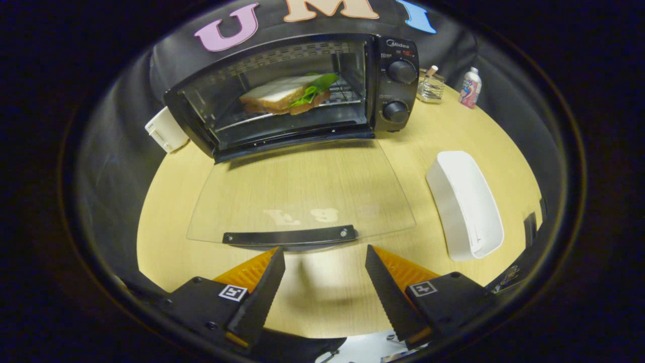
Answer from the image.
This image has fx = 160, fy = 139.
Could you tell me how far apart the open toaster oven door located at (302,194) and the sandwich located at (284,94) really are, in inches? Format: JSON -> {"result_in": 6.1}
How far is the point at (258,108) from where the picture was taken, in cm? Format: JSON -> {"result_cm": 19.5}
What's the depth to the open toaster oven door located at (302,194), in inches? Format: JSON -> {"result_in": 8.5}
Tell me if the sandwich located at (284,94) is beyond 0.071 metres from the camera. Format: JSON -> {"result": true}
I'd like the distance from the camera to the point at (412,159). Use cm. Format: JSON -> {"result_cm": 23.0}
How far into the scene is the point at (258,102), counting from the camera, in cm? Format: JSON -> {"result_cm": 18.3}
